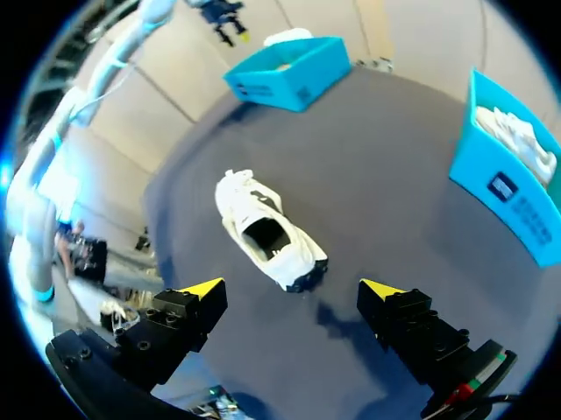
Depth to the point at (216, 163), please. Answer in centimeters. 51.6cm
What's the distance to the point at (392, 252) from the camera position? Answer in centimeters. 26.3cm
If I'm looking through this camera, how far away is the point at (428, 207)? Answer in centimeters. 26.2cm
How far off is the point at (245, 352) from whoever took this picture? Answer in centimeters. 27.8cm
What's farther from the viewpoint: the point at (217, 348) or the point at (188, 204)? the point at (188, 204)
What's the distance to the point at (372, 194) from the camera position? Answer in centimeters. 31.1cm
